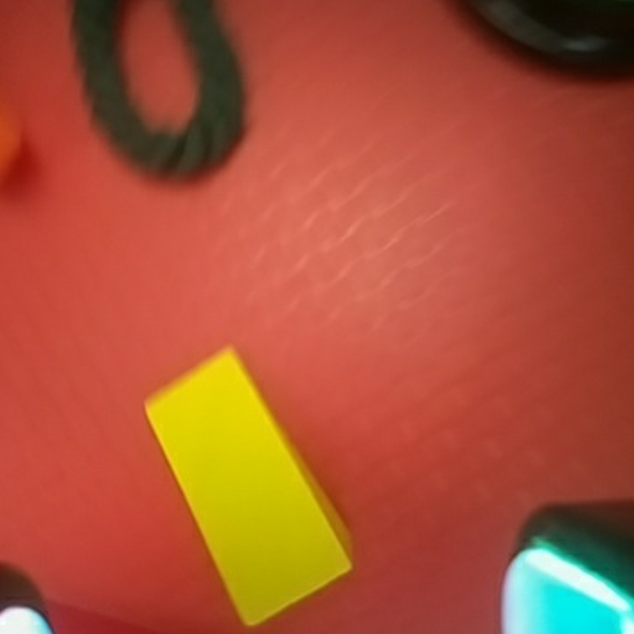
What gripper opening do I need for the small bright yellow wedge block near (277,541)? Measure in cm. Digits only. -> 3.0
